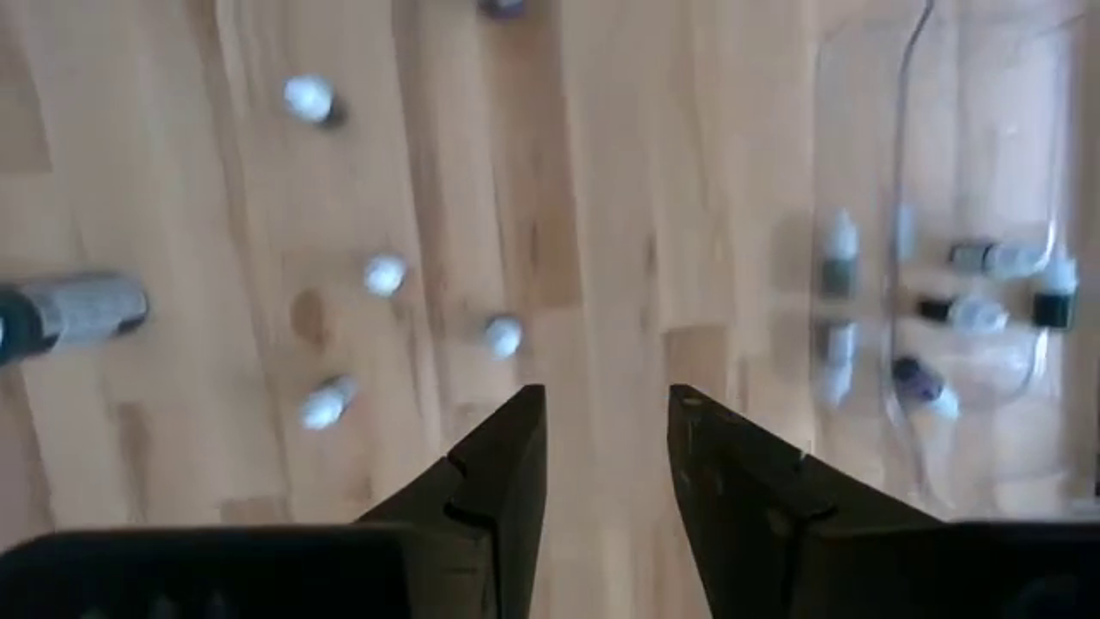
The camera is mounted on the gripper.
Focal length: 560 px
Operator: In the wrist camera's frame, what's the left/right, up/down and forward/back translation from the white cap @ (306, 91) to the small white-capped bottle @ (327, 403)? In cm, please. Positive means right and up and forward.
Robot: [0.0, -14.8, 2.3]
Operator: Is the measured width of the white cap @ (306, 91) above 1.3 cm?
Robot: Yep
